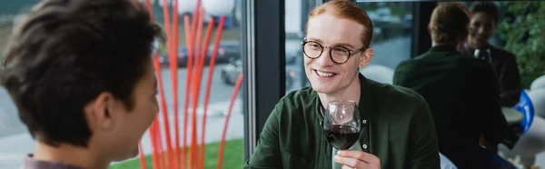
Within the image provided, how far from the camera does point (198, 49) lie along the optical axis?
2.14 metres

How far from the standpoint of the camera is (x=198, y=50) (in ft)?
7.03

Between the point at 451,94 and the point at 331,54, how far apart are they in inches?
53.3

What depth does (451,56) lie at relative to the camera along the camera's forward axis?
273 cm

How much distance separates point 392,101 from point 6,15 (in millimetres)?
1129

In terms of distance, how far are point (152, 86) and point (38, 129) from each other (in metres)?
0.19

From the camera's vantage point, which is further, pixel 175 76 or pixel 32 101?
pixel 175 76

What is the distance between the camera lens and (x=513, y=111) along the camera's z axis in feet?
10.5

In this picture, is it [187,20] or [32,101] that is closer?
[32,101]

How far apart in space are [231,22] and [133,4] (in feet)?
4.51

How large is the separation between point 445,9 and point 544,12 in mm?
2078

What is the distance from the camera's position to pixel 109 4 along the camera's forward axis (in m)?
0.85

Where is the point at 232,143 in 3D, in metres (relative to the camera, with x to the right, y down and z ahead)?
(-0.17, 0.26, 2.46)

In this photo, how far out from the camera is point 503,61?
11.4 ft

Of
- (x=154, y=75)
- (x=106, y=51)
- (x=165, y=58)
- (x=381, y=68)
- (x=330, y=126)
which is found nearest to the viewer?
(x=106, y=51)

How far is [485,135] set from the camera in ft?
9.21

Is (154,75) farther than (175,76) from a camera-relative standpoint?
No

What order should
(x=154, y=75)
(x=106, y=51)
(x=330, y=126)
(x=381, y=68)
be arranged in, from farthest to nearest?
(x=381, y=68) → (x=330, y=126) → (x=154, y=75) → (x=106, y=51)

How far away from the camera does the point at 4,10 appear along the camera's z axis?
5.21 ft

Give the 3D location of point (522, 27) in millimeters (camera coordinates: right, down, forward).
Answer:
(2017, -458, 4520)

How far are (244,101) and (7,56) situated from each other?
5.27ft

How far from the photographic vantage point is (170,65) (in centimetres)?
208

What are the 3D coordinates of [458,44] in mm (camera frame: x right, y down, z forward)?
(923, -201, 2785)
